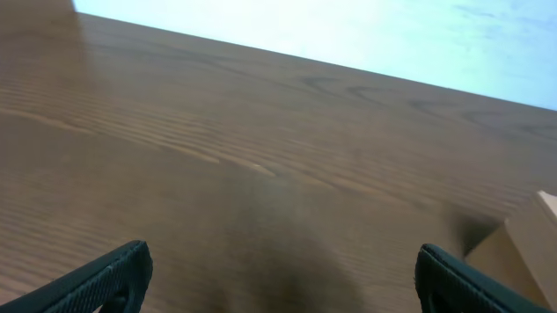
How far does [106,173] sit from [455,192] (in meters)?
0.397

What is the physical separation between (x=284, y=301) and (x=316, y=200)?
0.111 meters

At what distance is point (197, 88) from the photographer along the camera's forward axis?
44.3 centimetres

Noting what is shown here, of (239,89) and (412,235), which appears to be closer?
(412,235)

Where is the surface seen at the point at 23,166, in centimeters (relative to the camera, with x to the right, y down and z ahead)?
(-26.0, 1.0, 29.0)

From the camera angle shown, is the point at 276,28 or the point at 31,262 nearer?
the point at 31,262

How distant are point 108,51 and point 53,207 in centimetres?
34.2

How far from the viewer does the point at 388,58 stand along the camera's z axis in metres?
0.545

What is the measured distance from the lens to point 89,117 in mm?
360

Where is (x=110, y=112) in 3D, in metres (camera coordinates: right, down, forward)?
(-0.220, -0.058, 0.373)

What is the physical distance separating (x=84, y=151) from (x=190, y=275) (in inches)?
7.70

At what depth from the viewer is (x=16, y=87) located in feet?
1.272

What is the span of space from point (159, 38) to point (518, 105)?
713mm

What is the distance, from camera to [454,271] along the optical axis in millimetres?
75

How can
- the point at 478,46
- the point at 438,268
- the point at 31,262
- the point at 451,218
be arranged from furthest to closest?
1. the point at 478,46
2. the point at 451,218
3. the point at 31,262
4. the point at 438,268

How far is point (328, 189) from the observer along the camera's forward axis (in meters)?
0.320

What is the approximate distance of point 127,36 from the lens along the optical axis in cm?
55.2

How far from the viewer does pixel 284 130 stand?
392 millimetres

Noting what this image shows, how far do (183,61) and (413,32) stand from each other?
1.356 ft

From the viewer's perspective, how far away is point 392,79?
557mm

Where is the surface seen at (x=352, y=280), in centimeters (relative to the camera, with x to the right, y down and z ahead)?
(6.4, 10.7, 24.5)

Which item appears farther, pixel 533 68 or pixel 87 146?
pixel 533 68

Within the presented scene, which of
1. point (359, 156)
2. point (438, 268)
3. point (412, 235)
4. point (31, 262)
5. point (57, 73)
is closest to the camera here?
point (438, 268)
